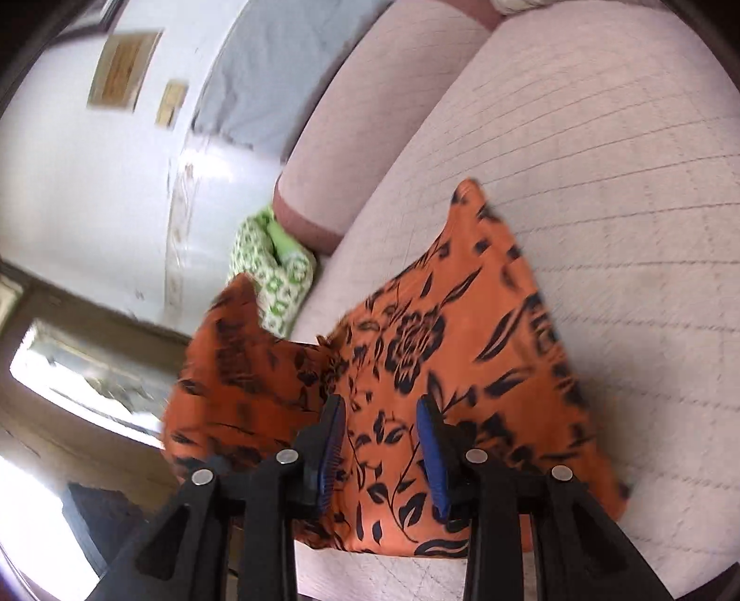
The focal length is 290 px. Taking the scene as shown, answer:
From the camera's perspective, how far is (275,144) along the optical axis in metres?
0.688

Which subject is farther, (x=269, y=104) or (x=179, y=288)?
(x=179, y=288)

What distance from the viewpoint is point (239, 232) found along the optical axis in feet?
2.712

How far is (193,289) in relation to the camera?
1.190 meters

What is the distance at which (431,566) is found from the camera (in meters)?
0.137

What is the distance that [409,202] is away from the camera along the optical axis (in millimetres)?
400

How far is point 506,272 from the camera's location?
16.9 cm

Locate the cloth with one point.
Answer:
[418,351]

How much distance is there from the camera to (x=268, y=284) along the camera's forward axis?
65.9 centimetres

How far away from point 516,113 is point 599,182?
6.23 inches

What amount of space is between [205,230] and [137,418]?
0.862m

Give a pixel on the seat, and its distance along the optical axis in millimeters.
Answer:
(605, 206), 131 millimeters

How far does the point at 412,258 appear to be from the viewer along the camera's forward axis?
338 millimetres

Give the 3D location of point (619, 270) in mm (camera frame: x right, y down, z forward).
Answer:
(140, -21, 116)

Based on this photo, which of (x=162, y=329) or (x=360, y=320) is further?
(x=162, y=329)

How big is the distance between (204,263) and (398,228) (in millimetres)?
1040

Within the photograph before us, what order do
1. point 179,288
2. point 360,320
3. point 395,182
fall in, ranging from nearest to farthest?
point 360,320 → point 395,182 → point 179,288

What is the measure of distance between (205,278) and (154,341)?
1.469 ft

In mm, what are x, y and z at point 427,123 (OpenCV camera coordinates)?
(106, -337, 462)
